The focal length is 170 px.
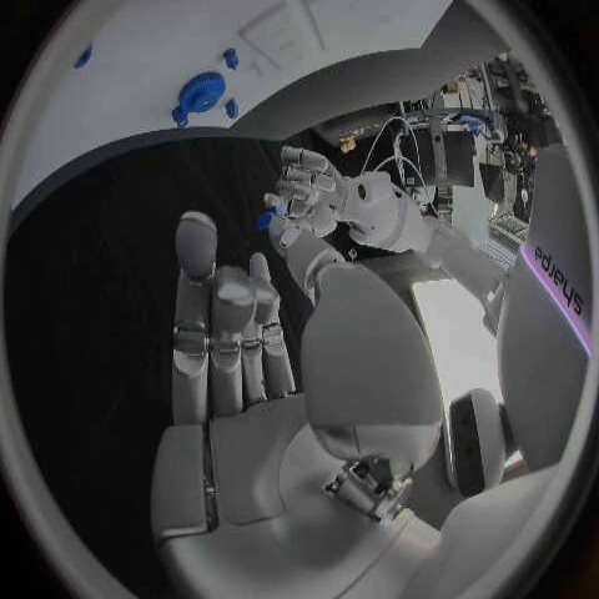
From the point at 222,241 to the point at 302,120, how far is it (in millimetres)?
585

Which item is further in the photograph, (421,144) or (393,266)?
(393,266)

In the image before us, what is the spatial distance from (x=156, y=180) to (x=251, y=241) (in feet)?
1.991

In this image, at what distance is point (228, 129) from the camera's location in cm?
29.7

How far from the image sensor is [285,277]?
133.8cm

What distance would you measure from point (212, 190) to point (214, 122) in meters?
0.604

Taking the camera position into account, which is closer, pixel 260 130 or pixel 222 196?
pixel 260 130

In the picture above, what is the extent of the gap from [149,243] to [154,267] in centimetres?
7.4

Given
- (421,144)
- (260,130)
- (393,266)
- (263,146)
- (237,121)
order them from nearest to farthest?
(237,121) < (260,130) < (421,144) < (263,146) < (393,266)

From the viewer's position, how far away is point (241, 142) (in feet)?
3.082

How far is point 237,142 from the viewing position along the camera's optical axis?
2.975 feet

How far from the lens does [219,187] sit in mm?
780

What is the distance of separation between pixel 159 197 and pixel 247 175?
25.42 inches

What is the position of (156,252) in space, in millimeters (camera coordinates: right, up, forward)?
(-518, 136, 494)

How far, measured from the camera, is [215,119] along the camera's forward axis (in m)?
0.225

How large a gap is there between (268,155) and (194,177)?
84.4 cm

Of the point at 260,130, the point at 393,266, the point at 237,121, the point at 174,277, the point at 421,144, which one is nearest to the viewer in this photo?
the point at 237,121

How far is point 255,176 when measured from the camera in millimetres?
1070

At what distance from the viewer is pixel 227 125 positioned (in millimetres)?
276

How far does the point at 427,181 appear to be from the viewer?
836 millimetres

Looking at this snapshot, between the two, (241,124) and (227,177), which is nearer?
(241,124)

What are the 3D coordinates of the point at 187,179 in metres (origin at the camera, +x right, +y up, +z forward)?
(-0.496, 0.440, 0.609)

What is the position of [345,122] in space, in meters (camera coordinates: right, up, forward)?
(0.397, 1.131, 1.041)
